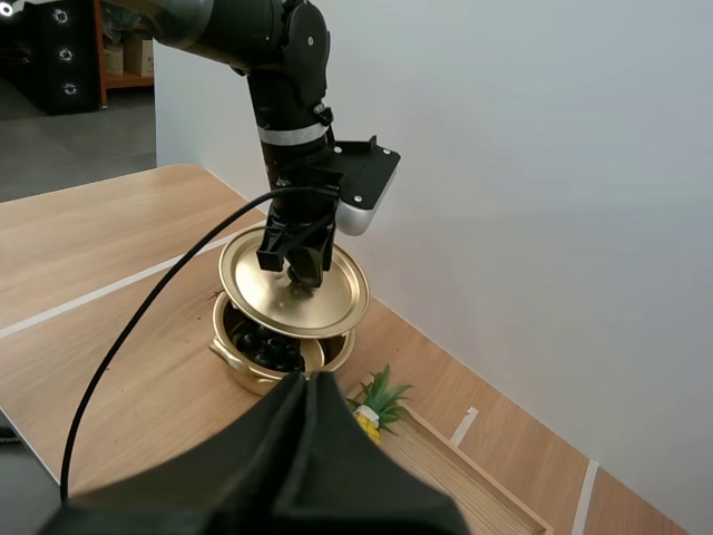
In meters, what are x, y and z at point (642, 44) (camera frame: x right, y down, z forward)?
(0.254, -0.205, 0.383)

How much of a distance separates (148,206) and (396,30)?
1.511 feet

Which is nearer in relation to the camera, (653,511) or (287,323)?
(287,323)

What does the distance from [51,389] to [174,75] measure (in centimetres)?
57.5

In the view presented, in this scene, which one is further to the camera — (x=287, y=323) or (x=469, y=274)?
(x=469, y=274)

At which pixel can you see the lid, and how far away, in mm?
[292, 292], 473 mm

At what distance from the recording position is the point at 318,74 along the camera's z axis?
33.1 centimetres

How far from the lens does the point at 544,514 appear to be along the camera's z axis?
0.49m

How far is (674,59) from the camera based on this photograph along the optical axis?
0.38m

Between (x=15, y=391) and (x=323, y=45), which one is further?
(x=15, y=391)

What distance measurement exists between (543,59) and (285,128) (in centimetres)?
27.7

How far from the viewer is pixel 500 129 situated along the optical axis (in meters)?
0.48

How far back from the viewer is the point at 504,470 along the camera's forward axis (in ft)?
1.71

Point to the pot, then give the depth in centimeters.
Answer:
(252,373), 44.4 centimeters

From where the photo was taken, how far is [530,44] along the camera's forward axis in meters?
0.43

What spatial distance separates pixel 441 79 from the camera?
1.634ft

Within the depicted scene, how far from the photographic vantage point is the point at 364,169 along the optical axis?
1.244 feet

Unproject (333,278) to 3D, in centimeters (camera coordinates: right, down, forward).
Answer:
(-3.0, 0.7, 51.5)

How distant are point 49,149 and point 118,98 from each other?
659mm
